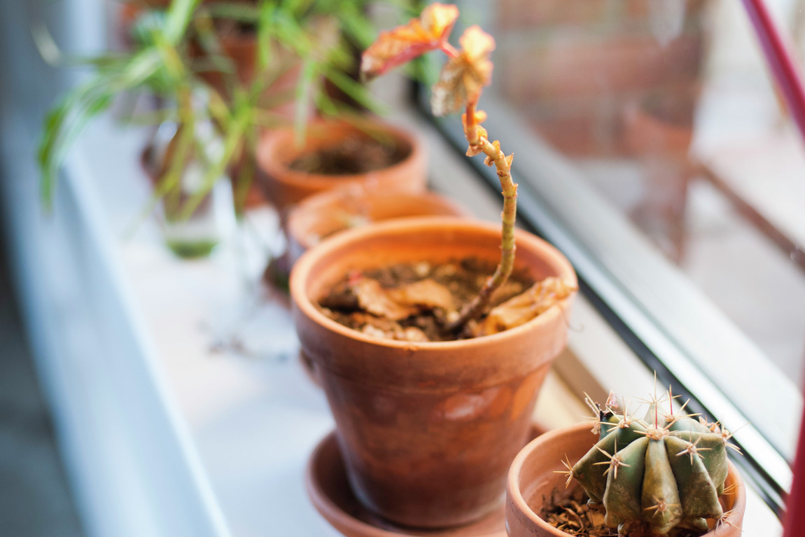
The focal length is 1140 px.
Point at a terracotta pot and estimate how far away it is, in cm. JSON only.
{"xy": [428, 388], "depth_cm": 48.0}
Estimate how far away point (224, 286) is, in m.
0.77
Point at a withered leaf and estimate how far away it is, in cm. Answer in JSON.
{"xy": [524, 306], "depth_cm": 51.6}
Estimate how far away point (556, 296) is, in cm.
50.0
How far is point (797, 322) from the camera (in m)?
0.58
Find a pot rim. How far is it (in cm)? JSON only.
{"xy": [413, 229], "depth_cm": 58.2}
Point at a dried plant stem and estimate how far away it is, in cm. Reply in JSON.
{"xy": [505, 215], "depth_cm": 46.4}
